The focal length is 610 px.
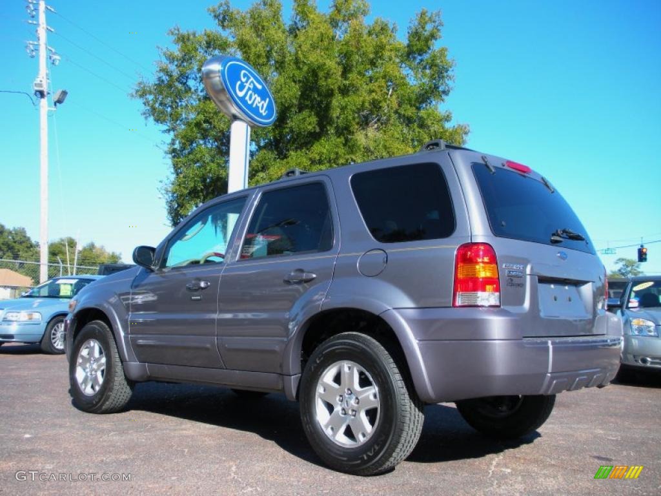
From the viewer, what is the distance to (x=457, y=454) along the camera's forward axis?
13.9 feet

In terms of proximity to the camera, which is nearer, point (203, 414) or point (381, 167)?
point (381, 167)

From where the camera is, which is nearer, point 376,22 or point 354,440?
point 354,440

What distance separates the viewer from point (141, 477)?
3.60 m

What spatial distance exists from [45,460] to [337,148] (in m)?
15.1

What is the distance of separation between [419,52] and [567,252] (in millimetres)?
22178

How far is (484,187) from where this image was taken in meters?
3.68

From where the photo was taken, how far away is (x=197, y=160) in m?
18.2

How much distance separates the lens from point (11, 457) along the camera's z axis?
13.1 feet

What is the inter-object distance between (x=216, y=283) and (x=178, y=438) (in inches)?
46.8

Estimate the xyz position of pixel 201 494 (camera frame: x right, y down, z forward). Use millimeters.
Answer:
(-697, 1333, 3312)

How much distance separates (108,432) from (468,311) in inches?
121

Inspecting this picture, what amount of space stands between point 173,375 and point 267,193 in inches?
64.9

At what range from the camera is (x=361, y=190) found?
4090 mm

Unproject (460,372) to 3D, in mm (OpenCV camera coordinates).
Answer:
(702, 671, 3303)

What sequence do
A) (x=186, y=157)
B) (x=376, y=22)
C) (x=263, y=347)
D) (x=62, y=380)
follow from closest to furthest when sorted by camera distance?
(x=263, y=347) → (x=62, y=380) → (x=186, y=157) → (x=376, y=22)

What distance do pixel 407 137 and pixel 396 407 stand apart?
60.4ft

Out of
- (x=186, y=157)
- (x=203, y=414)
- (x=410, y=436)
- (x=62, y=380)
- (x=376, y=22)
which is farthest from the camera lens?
(x=376, y=22)

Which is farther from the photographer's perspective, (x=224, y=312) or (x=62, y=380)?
(x=62, y=380)

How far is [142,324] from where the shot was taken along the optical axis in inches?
204

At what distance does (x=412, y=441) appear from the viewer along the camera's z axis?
11.4ft

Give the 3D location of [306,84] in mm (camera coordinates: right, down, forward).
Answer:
(-717, -4848, 18125)

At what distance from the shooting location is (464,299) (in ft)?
11.0
